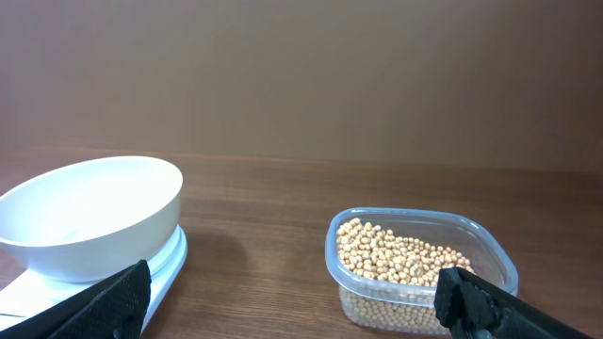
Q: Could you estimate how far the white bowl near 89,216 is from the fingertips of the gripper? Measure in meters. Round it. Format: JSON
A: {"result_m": 0.36}
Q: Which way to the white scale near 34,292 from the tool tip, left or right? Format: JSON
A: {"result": "left"}
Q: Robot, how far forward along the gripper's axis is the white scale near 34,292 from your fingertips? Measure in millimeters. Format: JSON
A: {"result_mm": 139}
